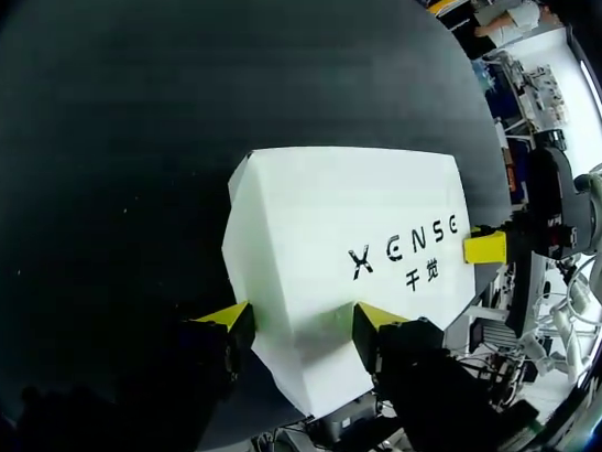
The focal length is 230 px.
[INFO] depth to the surface at 379,313: 10 centimetres.
[INFO] camera-to-surface at 343,135 distance: 17 centimetres.
[INFO] the surface at 458,122 ↔ the surface at 343,135 distance: 26 centimetres.
[INFO] the surface at 214,284 depth (from camera): 12 centimetres.
[INFO] the surface at 458,122 depth from viewpoint: 28 centimetres.
[INFO] the surface at 436,230 distance from lens: 16 centimetres.
[INFO] range to the surface at 367,157: 12 centimetres.
[INFO] the surface at 193,110 distance from viewpoint: 12 centimetres.
